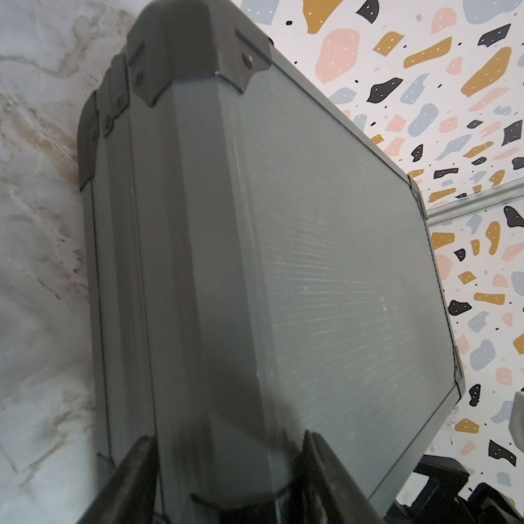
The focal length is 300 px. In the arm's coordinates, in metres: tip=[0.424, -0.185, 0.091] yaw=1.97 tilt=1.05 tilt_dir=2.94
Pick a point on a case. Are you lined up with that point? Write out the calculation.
Case: pixel (317, 232)
Where the gripper would land, going straight down: (230, 450)
Gap right in the image ~ 0.034 m
Gap up in the image ~ 0.077 m
Image right, in the arm's axes = (cos(yaw), sin(yaw)) = (cos(1.97), sin(1.97)) = (-0.389, 0.921)
Image up, in the arm's axes = (-sin(yaw), cos(yaw)) = (-0.921, -0.389)
Move = gap right * image right + gap up * image up = 0.034 * (-0.389, 0.921) + 0.077 * (-0.921, -0.389) = (-0.084, 0.001) m
New position = tip + move = (0.424, -0.185) + (-0.084, 0.001) = (0.340, -0.184) m
Length of the move = sqrt((-0.084)**2 + 0.001**2) = 0.084 m
Lined up (within 0.02 m)? 0.084 >= 0.02, so no
